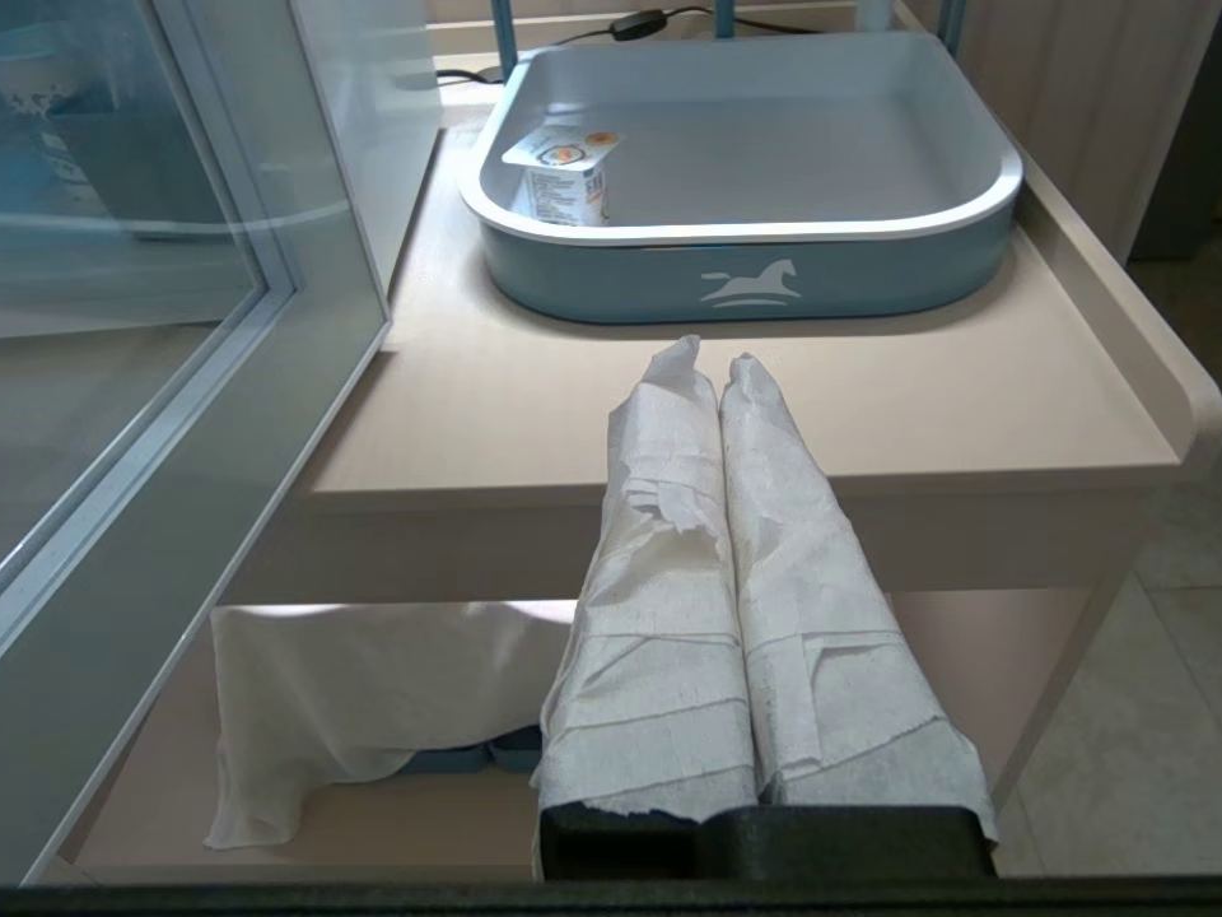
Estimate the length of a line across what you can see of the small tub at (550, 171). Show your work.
Physical size ≈ 5.5 cm
Endpoints: (518, 166), (605, 182)
Size in the image = sqrt((605 - 518)^2 + (182 - 166)^2) = 88 px
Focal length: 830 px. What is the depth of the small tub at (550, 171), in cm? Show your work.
Depth = focal length * physical size / size in the image = 830 * 5.5 / 88 = 51.9 cm
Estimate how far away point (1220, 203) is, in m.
2.143
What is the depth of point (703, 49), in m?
0.709
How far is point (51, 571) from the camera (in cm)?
26.9
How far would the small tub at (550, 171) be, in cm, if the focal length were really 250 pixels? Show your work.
Depth = focal length * physical size / size in the image = 250 * 5.5 / 88 = 15.6 cm
